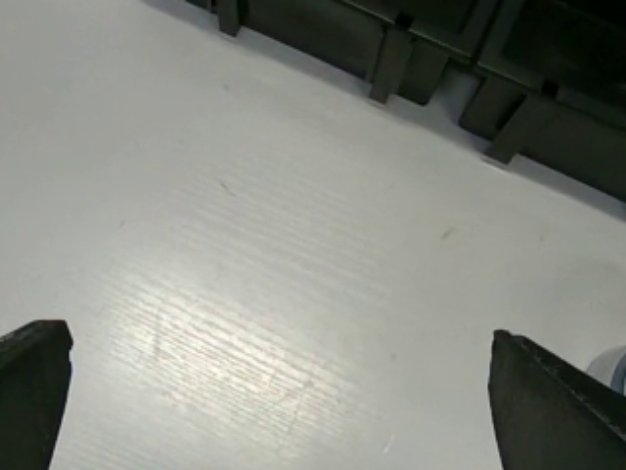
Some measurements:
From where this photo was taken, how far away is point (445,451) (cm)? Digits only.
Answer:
37.4
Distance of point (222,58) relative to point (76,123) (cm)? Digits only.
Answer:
8.5
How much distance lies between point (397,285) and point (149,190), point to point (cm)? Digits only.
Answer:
13.6
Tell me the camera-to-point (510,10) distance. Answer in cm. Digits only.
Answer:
35.0
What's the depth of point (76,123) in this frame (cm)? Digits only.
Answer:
40.7
